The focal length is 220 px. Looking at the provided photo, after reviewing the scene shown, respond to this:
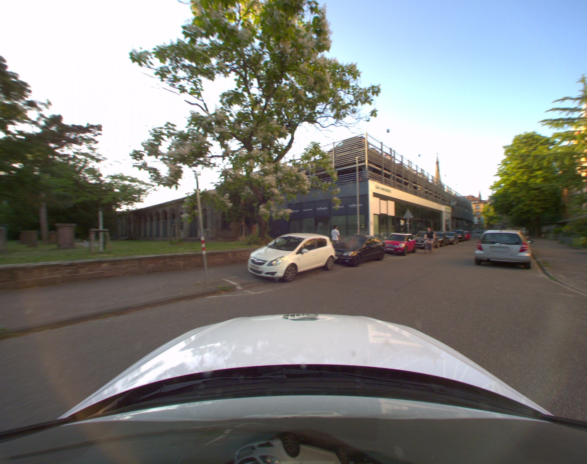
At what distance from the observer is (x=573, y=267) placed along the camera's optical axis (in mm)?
8694

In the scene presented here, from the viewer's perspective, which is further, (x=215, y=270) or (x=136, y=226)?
(x=136, y=226)

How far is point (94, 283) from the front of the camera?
634cm

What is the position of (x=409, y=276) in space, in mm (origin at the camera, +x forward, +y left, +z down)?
(7459, -3789, 1536)

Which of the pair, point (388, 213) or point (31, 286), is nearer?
point (31, 286)

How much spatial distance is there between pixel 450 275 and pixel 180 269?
9751 mm

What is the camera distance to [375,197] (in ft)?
63.4

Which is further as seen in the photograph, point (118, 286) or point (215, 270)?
point (215, 270)

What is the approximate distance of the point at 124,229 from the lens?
48.0 metres

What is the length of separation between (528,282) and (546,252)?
11.4m

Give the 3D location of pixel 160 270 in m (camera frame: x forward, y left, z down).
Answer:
(8.00, 4.98, 1.42)

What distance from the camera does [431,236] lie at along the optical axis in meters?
15.9

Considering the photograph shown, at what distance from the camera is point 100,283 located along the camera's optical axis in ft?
20.9

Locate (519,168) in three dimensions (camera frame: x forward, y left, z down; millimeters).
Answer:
(34528, -34832, -9666)

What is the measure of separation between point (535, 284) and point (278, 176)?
8207mm

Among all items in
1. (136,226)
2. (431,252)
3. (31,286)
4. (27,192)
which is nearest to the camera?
(31,286)

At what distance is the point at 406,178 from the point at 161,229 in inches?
1405

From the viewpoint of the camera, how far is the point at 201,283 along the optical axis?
21.3ft

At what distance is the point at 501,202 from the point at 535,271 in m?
38.3

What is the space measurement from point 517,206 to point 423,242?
92.8 ft

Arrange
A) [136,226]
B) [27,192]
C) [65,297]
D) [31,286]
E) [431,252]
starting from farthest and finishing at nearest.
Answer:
1. [136,226]
2. [27,192]
3. [431,252]
4. [31,286]
5. [65,297]

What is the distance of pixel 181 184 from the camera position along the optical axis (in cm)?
617

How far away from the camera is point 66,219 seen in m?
32.9
